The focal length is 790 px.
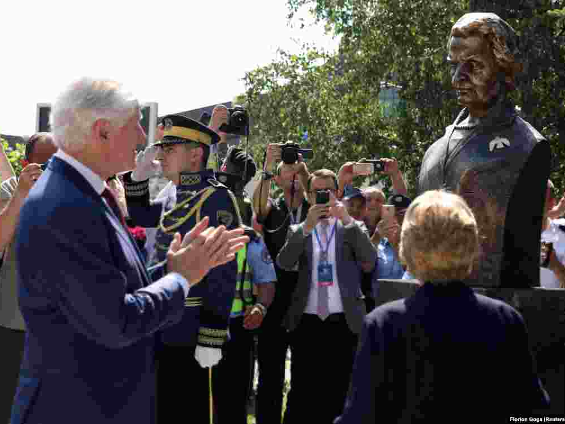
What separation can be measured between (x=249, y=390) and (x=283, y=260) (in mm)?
1017

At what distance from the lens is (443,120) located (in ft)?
58.5

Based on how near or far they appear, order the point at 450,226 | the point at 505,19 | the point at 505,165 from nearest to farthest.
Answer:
the point at 450,226 < the point at 505,165 < the point at 505,19

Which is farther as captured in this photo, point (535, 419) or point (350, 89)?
point (350, 89)

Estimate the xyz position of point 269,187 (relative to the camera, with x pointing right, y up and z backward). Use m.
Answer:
(-0.11, 0.21, -6.71)

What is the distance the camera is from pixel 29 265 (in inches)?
94.7

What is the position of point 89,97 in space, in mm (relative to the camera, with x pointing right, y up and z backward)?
(-638, 378, -2598)

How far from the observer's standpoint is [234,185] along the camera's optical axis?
554cm

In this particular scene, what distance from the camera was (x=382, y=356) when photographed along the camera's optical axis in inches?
91.8

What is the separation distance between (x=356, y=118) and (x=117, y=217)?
739 inches

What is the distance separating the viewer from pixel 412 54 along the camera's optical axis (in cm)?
1852

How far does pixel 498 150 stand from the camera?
4042mm

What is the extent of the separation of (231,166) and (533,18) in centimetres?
1059

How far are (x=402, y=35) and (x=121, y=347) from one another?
56.2 feet

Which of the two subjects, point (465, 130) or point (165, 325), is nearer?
point (165, 325)

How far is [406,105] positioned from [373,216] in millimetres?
12763

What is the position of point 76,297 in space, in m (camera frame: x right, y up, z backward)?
(-0.61, -0.25, -2.34)

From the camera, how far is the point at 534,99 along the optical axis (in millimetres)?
15106

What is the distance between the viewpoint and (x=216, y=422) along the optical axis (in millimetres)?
5514

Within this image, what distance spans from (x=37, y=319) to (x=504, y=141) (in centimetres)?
257

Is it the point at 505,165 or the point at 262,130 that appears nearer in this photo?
the point at 505,165

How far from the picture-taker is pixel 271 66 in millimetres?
26546

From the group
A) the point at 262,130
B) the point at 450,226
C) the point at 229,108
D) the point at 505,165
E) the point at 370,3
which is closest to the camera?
the point at 450,226
